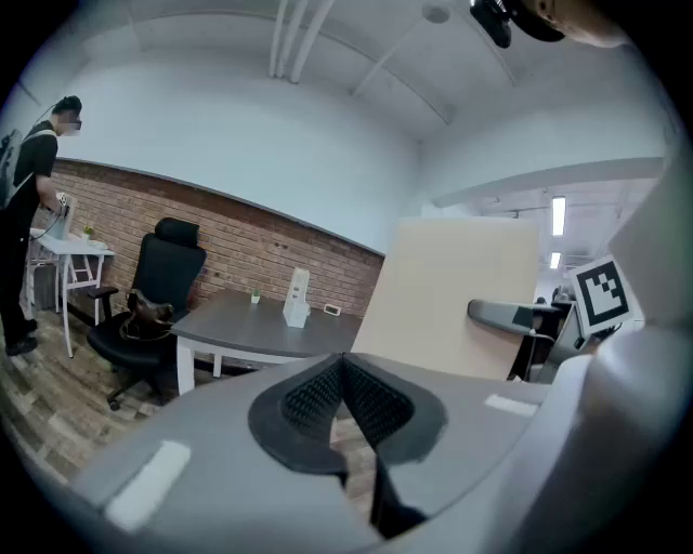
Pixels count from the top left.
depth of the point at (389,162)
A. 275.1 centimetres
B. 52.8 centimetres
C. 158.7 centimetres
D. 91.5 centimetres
C
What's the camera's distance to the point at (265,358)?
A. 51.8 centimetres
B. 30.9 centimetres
A
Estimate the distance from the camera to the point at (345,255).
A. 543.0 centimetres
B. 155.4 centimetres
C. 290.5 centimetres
B
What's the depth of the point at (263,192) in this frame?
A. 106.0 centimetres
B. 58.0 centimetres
A
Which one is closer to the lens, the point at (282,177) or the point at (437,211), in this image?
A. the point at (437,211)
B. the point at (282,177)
B
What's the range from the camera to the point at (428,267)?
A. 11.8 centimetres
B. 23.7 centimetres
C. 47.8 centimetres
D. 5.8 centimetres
B
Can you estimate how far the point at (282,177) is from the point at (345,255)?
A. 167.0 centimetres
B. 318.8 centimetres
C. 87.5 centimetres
C
